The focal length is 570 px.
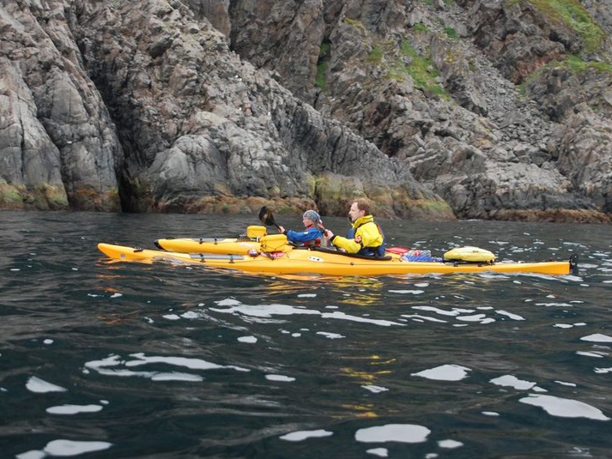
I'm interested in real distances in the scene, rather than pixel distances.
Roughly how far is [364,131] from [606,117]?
22982 mm

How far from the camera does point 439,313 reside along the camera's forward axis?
316 inches

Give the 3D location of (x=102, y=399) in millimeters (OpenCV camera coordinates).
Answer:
(-1466, 1225, 4092)

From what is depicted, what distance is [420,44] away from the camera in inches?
2549

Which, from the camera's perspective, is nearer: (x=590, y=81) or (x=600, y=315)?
(x=600, y=315)

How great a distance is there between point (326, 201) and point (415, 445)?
38243 mm

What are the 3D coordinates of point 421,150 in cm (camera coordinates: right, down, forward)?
(1009, -688, 5016)

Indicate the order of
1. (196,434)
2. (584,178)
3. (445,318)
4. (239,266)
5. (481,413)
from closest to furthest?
(196,434), (481,413), (445,318), (239,266), (584,178)

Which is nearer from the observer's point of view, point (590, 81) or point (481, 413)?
point (481, 413)

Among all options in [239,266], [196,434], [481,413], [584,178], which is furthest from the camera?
[584,178]

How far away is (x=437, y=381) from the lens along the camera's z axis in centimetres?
499

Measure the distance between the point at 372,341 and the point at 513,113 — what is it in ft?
190

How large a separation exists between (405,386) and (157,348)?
2336 mm

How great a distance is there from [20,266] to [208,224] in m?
14.2

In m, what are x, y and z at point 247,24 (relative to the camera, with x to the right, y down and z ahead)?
(-5.78, -20.30, 56.54)

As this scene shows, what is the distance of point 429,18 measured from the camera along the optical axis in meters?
70.1

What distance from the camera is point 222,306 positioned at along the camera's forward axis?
762cm

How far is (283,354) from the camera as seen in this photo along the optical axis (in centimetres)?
554

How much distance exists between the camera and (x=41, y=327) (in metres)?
5.91

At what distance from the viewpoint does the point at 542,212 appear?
45.7 m

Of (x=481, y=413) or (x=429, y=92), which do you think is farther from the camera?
(x=429, y=92)

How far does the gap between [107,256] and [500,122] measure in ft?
176

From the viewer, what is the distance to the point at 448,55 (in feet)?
206
